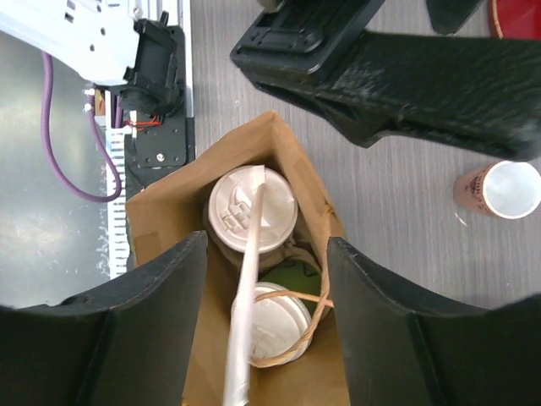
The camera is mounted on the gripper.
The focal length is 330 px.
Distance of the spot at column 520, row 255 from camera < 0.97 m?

yes

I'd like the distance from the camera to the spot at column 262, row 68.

0.109 m

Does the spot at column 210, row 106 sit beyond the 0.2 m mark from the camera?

yes

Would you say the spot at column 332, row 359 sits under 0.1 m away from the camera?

no

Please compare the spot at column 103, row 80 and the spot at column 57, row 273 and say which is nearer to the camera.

the spot at column 103, row 80

